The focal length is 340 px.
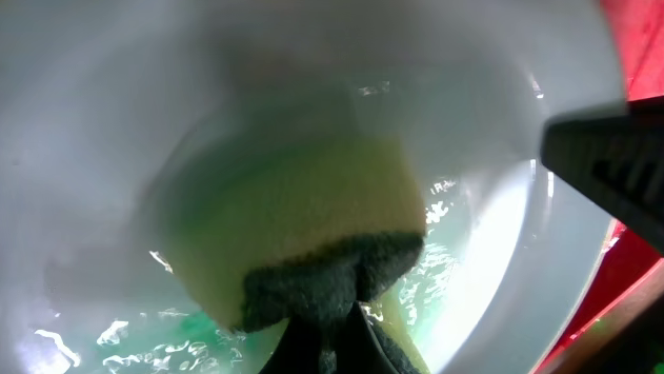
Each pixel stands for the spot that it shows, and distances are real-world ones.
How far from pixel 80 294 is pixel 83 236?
0.014m

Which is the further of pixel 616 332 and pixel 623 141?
pixel 616 332

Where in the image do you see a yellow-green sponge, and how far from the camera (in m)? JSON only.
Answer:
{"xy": [300, 222], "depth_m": 0.078}

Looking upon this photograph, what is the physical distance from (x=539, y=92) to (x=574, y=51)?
0.058ft

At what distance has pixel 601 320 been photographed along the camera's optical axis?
0.676 ft

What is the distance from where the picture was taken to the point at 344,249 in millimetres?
83

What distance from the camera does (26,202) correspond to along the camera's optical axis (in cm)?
6.3

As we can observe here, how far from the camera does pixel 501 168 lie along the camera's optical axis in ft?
0.364

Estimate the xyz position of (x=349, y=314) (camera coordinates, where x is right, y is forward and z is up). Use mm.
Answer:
(4, 77, -29)

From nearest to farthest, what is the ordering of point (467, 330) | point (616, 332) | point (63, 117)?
point (63, 117)
point (467, 330)
point (616, 332)

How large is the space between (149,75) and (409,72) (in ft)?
0.192

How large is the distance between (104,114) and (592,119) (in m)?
0.124

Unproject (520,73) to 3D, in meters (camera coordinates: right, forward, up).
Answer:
(0.055, 0.099, 0.033)

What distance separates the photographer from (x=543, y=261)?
0.454ft

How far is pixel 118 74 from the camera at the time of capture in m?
0.061

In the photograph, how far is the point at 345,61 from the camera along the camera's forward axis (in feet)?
0.254

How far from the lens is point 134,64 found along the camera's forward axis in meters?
0.062

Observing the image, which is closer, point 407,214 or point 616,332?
point 407,214
